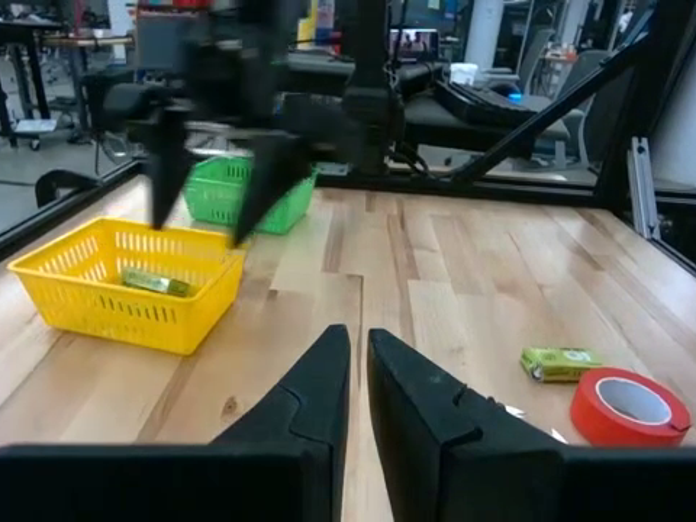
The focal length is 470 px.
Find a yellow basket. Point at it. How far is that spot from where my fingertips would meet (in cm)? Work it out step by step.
Where the fingertips would meet: pixel (359, 347), depth ≈ 11.0 cm
Yellow basket: pixel (77, 289), depth ≈ 34.5 cm
Forward = object depth − fingertip depth = 34.5 − 11.0 = 23.5 cm
Right of the fingertips ≈ -18.6 cm
Down from the fingertips ≈ -0.1 cm
Total distance = √(forward² + right² + down²) = √(23.5² + (-18.6)² + (-0.1)²) = 30.0 cm
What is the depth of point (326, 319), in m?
0.411
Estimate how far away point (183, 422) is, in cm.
30.2
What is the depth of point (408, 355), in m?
0.089
